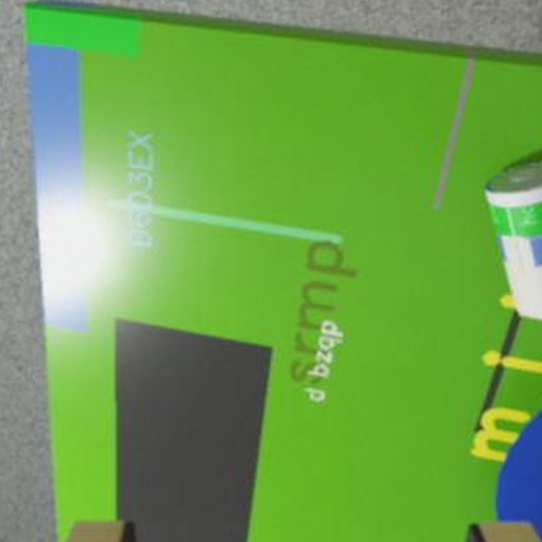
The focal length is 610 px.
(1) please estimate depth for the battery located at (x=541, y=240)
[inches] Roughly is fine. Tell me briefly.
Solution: I'd say 8 in.
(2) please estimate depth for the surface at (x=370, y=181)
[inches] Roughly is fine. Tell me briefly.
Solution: I'd say 9 in.
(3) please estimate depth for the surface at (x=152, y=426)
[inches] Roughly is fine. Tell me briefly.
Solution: I'd say 12 in.
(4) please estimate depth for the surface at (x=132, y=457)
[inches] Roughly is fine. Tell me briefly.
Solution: I'd say 13 in.
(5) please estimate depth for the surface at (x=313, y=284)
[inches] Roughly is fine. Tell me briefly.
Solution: I'd say 10 in.
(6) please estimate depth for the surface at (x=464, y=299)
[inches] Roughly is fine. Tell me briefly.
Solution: I'd say 10 in.
